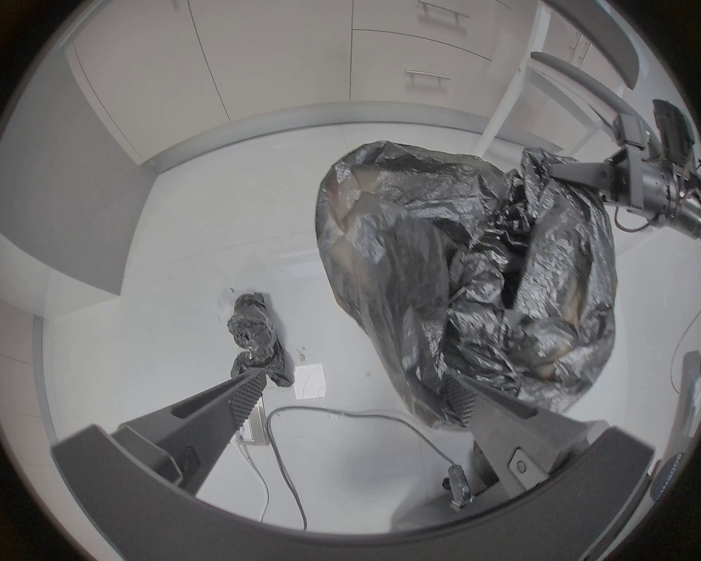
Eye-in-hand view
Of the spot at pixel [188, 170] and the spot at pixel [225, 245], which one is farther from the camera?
spot at pixel [188, 170]
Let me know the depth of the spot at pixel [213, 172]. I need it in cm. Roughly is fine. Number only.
48
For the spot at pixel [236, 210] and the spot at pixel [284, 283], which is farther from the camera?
spot at pixel [236, 210]
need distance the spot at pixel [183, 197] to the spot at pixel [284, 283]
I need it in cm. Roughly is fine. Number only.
49
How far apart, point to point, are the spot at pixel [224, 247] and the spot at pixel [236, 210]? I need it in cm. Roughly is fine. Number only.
11
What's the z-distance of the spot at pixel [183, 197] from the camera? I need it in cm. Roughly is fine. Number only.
45
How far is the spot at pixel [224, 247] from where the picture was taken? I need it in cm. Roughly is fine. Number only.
40
